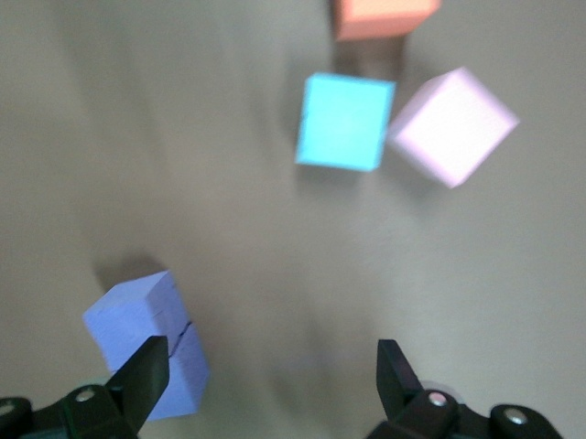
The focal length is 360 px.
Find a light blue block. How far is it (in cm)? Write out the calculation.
Location: (346, 109)
Endpoints: (339, 167), (351, 77)
Span in the image = sqrt((351 - 339)^2 + (167 - 77)^2) = 91 px
True span ≈ 6.3 cm
Depth = focal length * true span / span in the image = 360 * 6.3 / 91 = 24.9 cm
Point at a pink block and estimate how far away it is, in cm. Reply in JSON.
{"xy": [454, 123], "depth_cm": 25.2}
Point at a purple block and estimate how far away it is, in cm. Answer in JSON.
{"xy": [179, 400], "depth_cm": 31.8}
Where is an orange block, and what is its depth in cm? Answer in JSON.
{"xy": [361, 18], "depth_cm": 24.0}
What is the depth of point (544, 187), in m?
0.325
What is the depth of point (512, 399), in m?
0.383
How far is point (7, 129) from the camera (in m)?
0.316
